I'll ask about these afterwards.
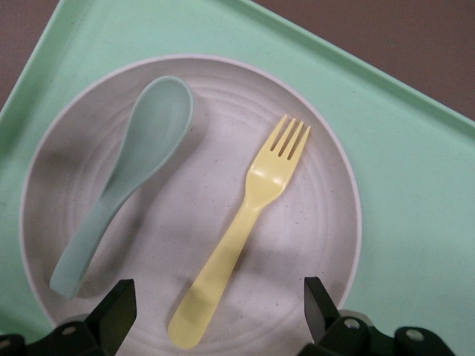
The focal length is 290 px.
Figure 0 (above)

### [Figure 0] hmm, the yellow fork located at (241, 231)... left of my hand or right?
right

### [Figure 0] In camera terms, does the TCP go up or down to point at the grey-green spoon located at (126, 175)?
up

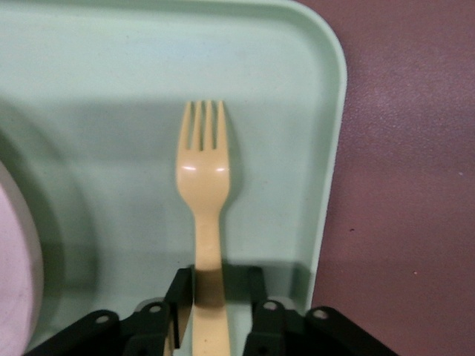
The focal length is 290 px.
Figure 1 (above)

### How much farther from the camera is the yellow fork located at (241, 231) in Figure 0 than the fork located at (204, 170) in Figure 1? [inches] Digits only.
1.9

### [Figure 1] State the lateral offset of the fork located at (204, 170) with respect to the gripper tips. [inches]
0.2 to the left

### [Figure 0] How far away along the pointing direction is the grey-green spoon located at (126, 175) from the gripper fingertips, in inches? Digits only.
0.5

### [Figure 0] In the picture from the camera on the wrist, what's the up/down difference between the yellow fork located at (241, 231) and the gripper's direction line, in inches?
1.0 up

